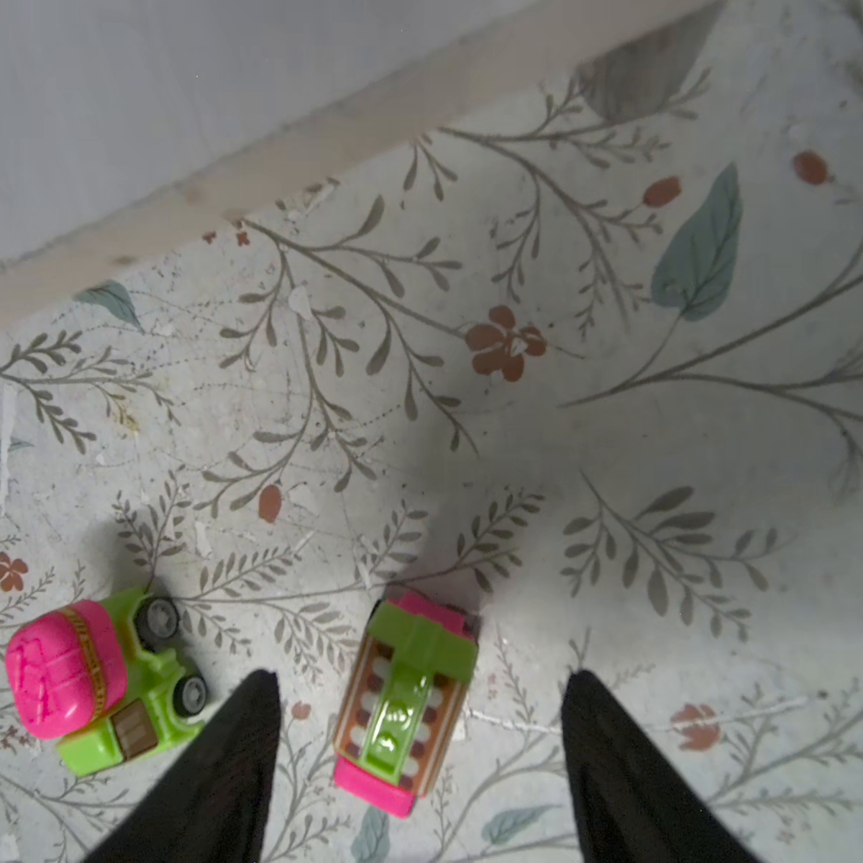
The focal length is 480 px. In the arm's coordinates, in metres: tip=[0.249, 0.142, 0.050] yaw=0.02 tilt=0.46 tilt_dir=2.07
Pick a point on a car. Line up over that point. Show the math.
Car: pixel (405, 702)
Going straight down, the gripper lands at: (427, 668)
Offset right in the picture: about -0.004 m
Offset up in the picture: about -0.007 m
Picture right, in the arm's axes = (cos(yaw), sin(yaw)) = (cos(0.02), sin(0.02)) = (1.000, 0.020)
Picture up, in the arm's axes = (-sin(yaw), cos(yaw)) = (-0.020, 1.000)
Move = offset right * picture right + offset up * picture up = -0.004 * (1.000, 0.020) + (-0.007) * (-0.020, 1.000) = (-0.004, -0.007) m
Target = tip + move = (0.249, 0.142) + (-0.004, -0.007) = (0.245, 0.135) m
Length of the move = sqrt((-0.004)^2 + (-0.007)^2) = 0.008 m
Lined up already (within 0.02 m)? 0.008 < 0.02, so yes
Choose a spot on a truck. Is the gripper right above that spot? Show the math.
Truck: pixel (101, 677)
Going straight down, the gripper lands at: (427, 668)
Offset right in the picture: about -0.089 m
Offset up in the picture: about -0.015 m
Picture right, in the arm's axes = (cos(yaw), sin(yaw)) = (cos(0.02), sin(0.02)) = (1.000, 0.020)
Picture up, in the arm's axes = (-sin(yaw), cos(yaw)) = (-0.020, 1.000)
Move = offset right * picture right + offset up * picture up = -0.089 * (1.000, 0.020) + (-0.015) * (-0.020, 1.000) = (-0.089, -0.017) m
Target = tip + move = (0.249, 0.142) + (-0.089, -0.017) = (0.160, 0.125) m
Length of the move = sqrt((-0.089)^2 + (-0.017)^2) = 0.091 m
Lined up (within 0.02 m)? 0.091 >= 0.02, so no
